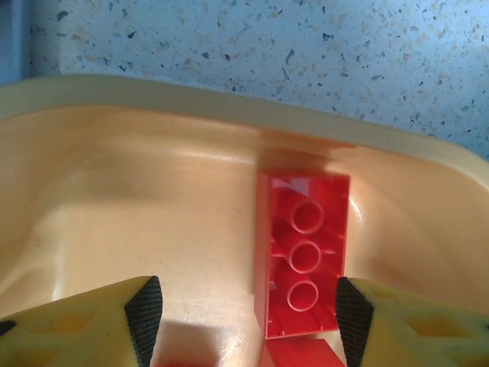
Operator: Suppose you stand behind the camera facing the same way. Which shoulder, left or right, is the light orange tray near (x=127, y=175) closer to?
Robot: left
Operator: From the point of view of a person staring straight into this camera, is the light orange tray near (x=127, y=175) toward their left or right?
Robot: right
